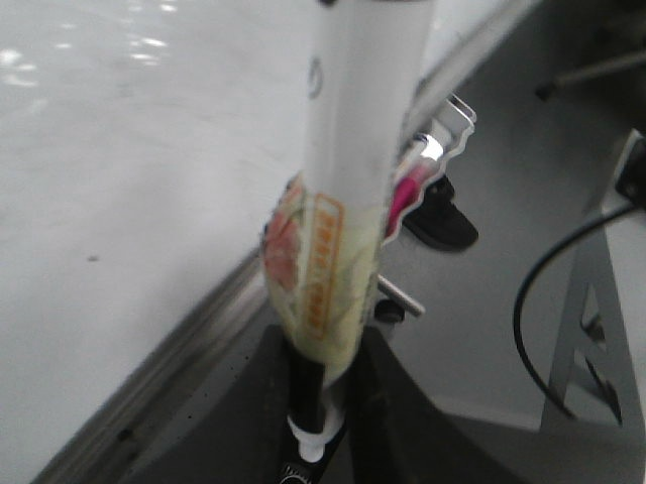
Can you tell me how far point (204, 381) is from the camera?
162 millimetres

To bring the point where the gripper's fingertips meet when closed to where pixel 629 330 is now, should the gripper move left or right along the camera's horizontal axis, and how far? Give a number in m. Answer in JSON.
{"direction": "right", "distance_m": 0.245}

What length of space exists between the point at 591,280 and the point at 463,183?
1072mm

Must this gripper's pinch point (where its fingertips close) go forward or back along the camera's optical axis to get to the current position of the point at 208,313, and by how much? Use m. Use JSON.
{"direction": "forward", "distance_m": 0.047}

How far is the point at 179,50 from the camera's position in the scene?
0.142 m

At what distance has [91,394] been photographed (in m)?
0.137

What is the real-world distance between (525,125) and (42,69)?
1.743 m

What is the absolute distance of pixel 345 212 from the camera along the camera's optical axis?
76 millimetres

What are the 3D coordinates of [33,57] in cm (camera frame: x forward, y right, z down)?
(11.4, -6.6, -3.7)

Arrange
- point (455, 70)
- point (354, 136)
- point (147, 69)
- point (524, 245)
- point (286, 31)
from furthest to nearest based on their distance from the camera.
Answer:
point (524, 245)
point (455, 70)
point (286, 31)
point (147, 69)
point (354, 136)

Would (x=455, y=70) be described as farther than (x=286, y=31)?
Yes

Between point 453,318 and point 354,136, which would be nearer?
point 354,136

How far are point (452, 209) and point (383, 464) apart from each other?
1.315 m

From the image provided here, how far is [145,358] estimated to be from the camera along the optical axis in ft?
0.486

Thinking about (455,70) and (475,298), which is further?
(475,298)

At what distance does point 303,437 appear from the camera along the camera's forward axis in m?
0.113

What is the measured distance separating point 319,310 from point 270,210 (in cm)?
9.5

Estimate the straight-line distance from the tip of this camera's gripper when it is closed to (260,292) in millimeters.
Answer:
65

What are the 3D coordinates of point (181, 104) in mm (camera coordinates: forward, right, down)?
(145, -41, -34)

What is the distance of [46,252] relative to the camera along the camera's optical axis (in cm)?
12.3

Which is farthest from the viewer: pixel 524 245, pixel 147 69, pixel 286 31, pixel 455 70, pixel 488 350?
pixel 524 245

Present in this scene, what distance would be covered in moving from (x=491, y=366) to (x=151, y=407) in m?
1.224

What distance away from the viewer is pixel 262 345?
10.1cm

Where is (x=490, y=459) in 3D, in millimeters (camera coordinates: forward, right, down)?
(68, 23, 32)

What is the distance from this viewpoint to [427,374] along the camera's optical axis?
1.170 metres

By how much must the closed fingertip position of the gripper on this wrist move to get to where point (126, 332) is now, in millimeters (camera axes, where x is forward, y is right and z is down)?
(26, -56, -2)
